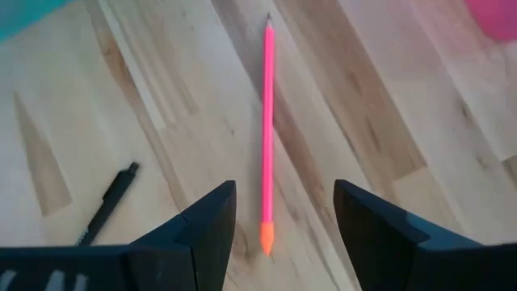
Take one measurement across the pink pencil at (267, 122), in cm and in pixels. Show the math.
Real span ~ 17.9 cm
Endpoints: (267, 22), (267, 255)
Span in the image = 255 - 22 = 233 px
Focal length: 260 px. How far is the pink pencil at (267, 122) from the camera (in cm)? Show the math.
Depth = focal length * real span / span in the image = 260 * 17.9 / 233 = 20.0 cm
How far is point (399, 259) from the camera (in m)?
0.064
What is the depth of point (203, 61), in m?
0.212
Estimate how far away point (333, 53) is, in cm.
20.0
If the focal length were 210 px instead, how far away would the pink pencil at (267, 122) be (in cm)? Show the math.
Depth = focal length * real span / span in the image = 210 * 17.9 / 233 = 16.1 cm
